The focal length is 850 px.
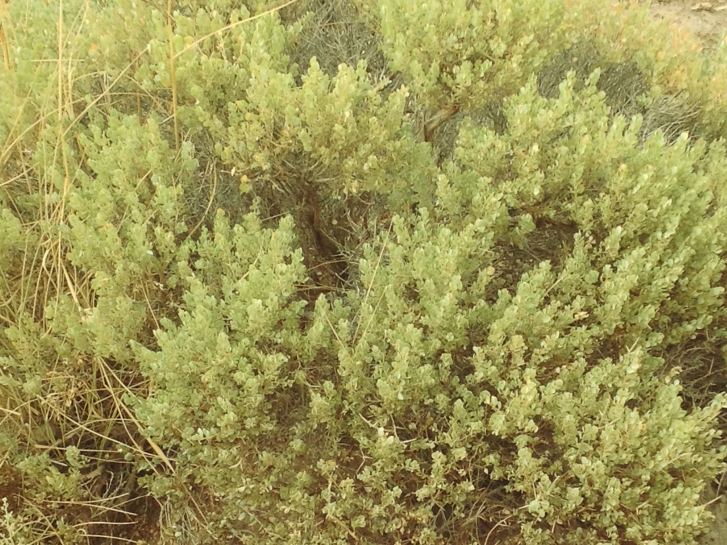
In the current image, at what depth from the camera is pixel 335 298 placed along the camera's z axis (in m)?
2.40

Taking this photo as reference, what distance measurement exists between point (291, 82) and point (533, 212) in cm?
78

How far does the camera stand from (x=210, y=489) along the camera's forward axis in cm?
238

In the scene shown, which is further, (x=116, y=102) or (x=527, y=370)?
(x=116, y=102)

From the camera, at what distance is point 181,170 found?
2498 mm

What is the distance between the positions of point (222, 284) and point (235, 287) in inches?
4.2

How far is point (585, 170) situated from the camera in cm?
238

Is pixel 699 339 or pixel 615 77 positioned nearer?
pixel 699 339

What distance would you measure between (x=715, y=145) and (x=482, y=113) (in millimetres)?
741

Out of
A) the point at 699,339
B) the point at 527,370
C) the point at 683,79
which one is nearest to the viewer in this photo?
the point at 527,370

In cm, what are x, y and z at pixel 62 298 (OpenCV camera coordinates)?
(-83, 7, 235)

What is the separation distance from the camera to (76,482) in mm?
2361

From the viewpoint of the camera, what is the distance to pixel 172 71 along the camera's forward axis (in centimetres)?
250

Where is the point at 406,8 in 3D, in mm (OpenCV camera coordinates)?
(136, -827, 2671)

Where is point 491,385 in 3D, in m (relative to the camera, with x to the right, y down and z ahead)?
(0.34, 0.30, 2.24)

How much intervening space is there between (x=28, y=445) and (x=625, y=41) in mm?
2543

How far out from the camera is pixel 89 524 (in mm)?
2405

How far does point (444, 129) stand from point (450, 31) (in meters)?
0.43

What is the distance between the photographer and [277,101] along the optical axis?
2383 millimetres

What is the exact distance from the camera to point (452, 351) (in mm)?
2252

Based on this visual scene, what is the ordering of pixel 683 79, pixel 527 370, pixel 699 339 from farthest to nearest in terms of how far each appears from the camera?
pixel 683 79, pixel 699 339, pixel 527 370

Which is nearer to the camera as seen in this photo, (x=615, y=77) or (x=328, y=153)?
(x=328, y=153)

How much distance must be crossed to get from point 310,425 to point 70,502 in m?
0.71
